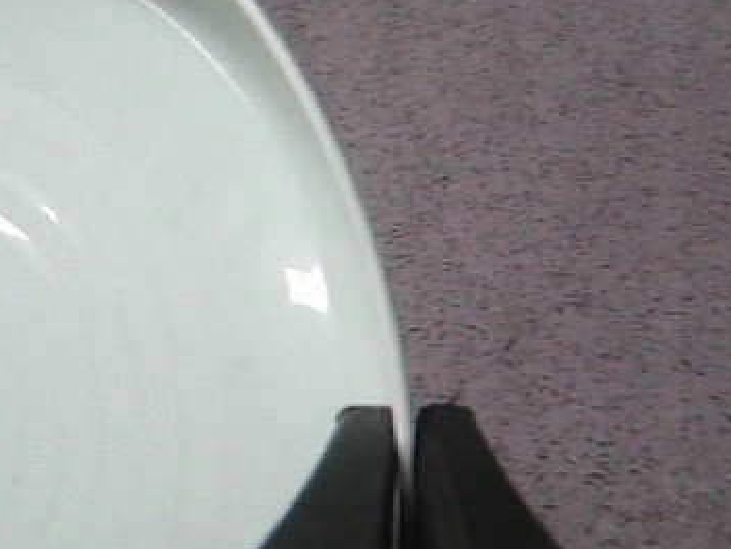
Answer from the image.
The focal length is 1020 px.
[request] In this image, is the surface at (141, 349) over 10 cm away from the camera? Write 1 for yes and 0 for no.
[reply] 1
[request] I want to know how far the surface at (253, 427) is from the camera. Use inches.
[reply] 5.8 in
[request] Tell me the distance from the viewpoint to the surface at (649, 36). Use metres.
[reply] 0.485 m
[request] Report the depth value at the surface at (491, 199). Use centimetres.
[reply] 42.3 cm
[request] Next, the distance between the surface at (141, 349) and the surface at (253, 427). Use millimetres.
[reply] 21 mm
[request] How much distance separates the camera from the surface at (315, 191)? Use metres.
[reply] 0.150 m
